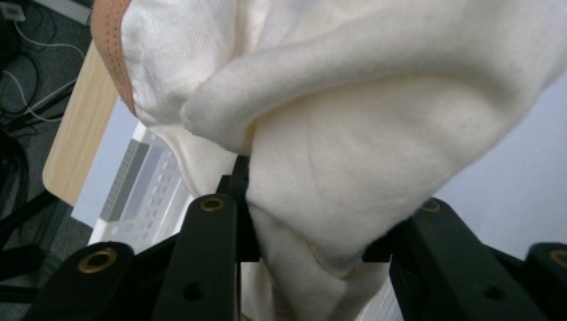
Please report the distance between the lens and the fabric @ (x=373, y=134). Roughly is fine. That's 61 millimeters.
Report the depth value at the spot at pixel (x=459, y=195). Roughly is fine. The depth is 257 millimeters.
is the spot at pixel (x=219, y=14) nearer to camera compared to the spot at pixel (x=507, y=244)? yep
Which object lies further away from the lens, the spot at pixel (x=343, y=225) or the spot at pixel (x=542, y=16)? The spot at pixel (x=343, y=225) sits farther back.
